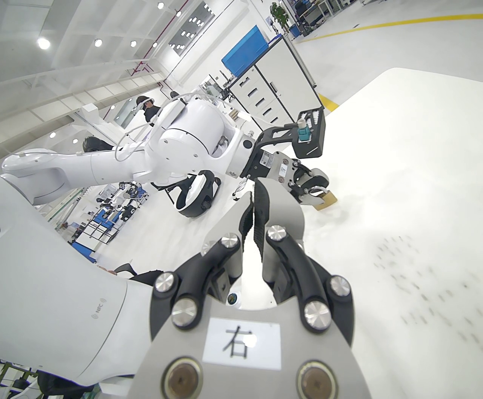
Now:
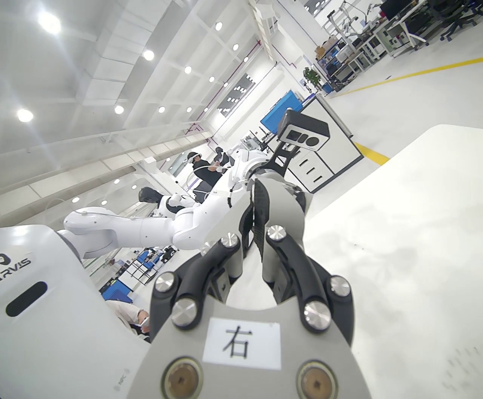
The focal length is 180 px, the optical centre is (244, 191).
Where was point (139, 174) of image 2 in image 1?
[79, 125]
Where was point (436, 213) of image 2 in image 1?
[375, 141]
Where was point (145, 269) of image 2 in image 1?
[105, 228]
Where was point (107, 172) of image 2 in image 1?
[39, 124]
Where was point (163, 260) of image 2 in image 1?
[124, 219]
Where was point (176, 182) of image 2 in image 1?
[127, 135]
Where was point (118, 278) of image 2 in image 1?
[75, 240]
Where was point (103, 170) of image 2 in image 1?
[34, 121]
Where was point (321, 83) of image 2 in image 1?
[289, 24]
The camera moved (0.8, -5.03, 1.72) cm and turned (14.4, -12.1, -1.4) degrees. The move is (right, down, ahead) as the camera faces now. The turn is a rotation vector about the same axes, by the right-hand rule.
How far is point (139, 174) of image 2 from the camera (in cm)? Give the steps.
Same point in image 1: (79, 125)
Lens distortion: too large to triangulate
Estimated depth ≈ 565.3 cm
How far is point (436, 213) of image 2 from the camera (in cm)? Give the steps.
Same point in image 1: (375, 141)
Lens distortion: too large to triangulate
Estimated depth ≈ 29.7 cm
